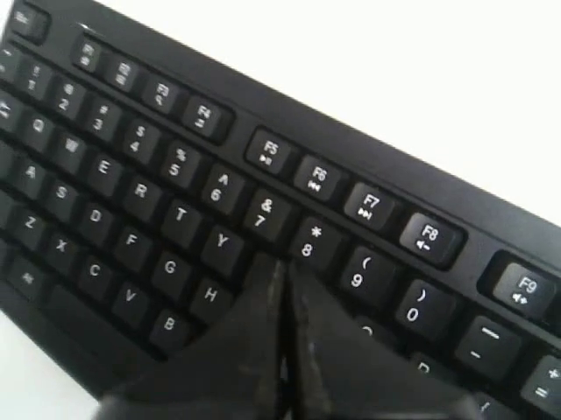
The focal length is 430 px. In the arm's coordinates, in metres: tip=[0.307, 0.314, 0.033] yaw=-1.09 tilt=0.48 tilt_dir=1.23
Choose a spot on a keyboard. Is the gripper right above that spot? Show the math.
Keyboard: at (132, 193)
Spot straight below the gripper: (308, 292)
Error right in the picture: about -0.071 m
Error up in the picture: about 0.031 m
Picture right, in the arm's axes = (cos(yaw), sin(yaw)) = (cos(-1.09), sin(-1.09)) = (0.462, -0.887)
Picture up, in the arm's axes = (-sin(yaw), cos(yaw)) = (0.887, 0.462)
Move = error right * picture right + error up * picture up = -0.071 * (0.462, -0.887) + 0.031 * (0.887, 0.462) = (-0.005, 0.077) m
New position = tip + move = (0.307, 0.314) + (-0.005, 0.077) = (0.302, 0.391) m
Distance to move = sqrt((-0.005)^2 + 0.077^2) = 0.077 m
Lined up (within 0.02 m)? 0.077 >= 0.02, so no
